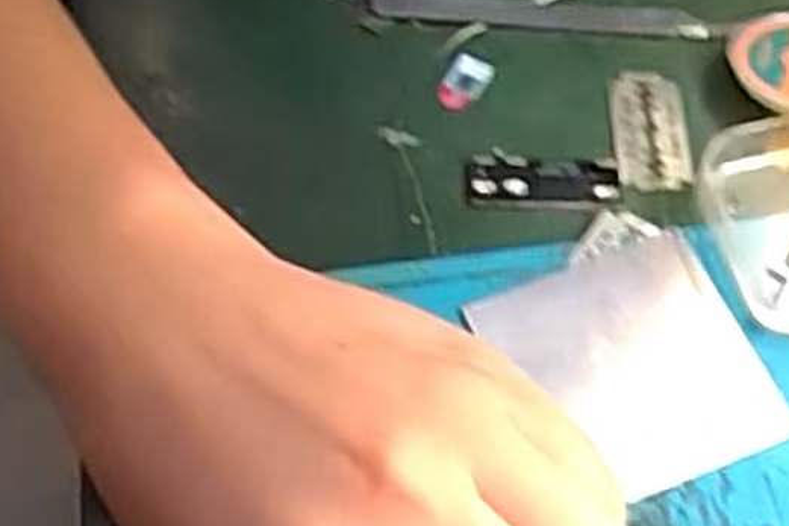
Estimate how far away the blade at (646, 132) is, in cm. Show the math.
Edge pixels: (643, 71), (657, 193)
Actual size ≈ 3.6 cm
Size in pixels = √((657 − 643)² + (193 − 71)²) = 123 px
Focal length ≈ 1140 px
Depth = focal length × actual size ÷ size in pixels = 1140 × 3.6 ÷ 123 = 33.4 cm
